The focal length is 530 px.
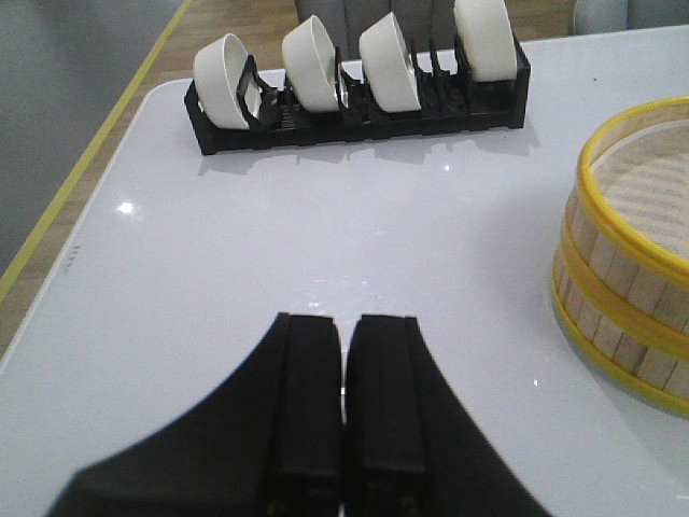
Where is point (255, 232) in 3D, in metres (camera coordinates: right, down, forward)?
(-0.095, -0.003, 0.559)

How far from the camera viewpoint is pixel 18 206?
72.60 inches

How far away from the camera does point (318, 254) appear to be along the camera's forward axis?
524 millimetres

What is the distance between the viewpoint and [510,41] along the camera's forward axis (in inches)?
22.83

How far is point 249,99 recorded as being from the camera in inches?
26.82

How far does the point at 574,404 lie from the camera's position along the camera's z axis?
0.385 meters

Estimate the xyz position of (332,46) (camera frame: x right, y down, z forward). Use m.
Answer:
(-0.018, -0.246, 0.695)

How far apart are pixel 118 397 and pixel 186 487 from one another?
414 mm

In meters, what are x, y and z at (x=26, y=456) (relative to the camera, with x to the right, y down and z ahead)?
(-0.242, 0.168, 0.402)

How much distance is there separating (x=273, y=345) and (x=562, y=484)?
323mm

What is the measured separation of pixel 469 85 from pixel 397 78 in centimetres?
10.5

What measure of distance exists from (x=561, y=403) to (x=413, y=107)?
376mm

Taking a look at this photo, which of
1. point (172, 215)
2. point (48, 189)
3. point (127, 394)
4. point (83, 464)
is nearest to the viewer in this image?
point (83, 464)

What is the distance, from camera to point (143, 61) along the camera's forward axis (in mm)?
2851

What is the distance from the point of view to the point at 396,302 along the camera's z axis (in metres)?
0.470

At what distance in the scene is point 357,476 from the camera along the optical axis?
7.5 cm

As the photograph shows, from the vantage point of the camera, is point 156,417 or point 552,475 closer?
point 552,475

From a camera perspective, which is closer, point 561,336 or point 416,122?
point 561,336

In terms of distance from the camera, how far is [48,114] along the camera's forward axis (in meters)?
2.066

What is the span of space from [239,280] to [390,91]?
11.09 inches

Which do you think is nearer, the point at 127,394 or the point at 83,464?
the point at 83,464

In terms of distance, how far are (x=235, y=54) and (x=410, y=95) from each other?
0.227 meters

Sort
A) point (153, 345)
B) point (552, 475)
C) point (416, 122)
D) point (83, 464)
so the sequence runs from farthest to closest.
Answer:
point (416, 122) > point (153, 345) > point (83, 464) > point (552, 475)
